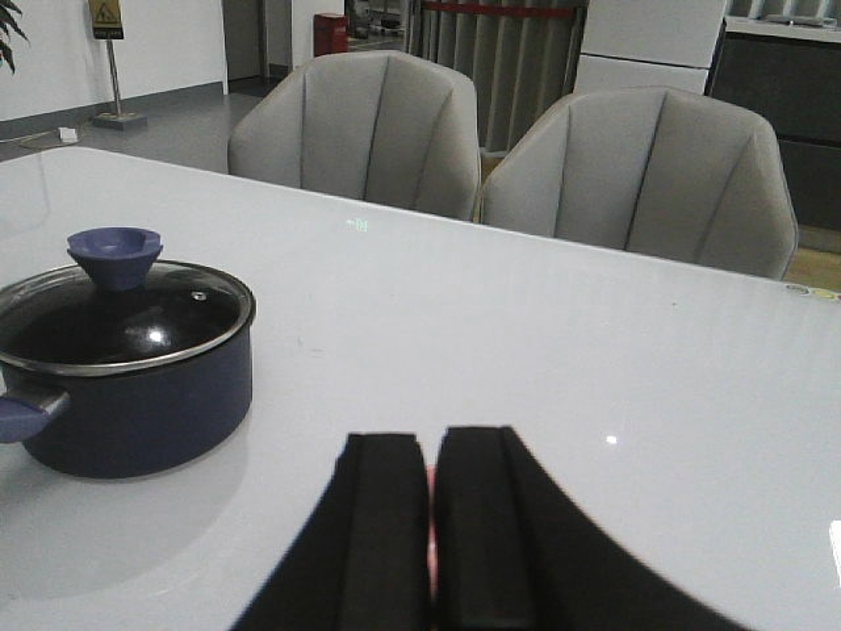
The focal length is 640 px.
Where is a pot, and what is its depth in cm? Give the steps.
Location: (126, 345)
Edges: (127, 228), (127, 476)
Span in the image = 476 − 228 = 248 px
Real span ≈ 16.7 cm
Distance from the camera = focal length × real span ÷ span in the image = 640 × 16.7 ÷ 248 = 43.1 cm
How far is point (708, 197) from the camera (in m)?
0.968
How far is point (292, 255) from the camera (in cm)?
75.3
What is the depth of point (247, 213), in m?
0.866
